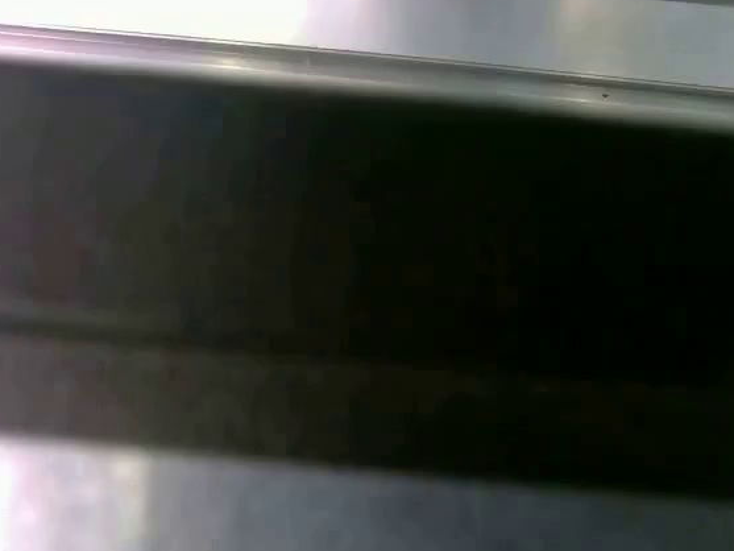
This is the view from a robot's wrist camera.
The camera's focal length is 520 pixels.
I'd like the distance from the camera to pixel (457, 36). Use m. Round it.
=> 0.19 meters
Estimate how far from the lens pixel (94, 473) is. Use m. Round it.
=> 0.17 meters
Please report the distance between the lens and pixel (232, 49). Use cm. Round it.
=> 19 centimeters
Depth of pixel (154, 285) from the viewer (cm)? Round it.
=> 18 centimeters
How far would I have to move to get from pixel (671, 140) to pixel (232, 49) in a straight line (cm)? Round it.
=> 17 centimeters
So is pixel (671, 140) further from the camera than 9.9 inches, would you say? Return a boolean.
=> false
